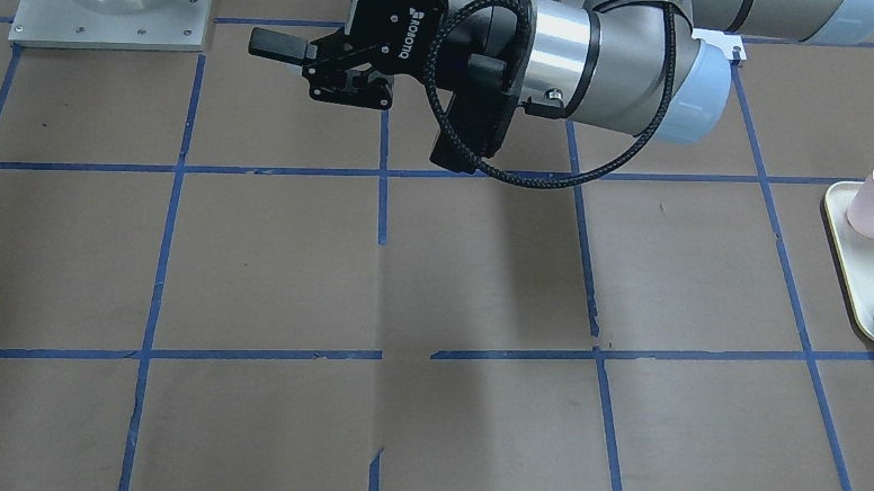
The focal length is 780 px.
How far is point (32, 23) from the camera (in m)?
1.040
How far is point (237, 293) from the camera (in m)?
0.880
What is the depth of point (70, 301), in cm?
86.6
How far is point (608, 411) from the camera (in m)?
0.832
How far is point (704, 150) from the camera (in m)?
1.011
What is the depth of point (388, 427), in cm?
80.9
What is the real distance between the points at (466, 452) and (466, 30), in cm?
46.4
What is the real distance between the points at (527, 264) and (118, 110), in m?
0.551
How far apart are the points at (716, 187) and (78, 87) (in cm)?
82.5
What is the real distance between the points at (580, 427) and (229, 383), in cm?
37.3
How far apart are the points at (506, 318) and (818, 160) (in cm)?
47.2
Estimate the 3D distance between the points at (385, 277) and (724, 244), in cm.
40.8
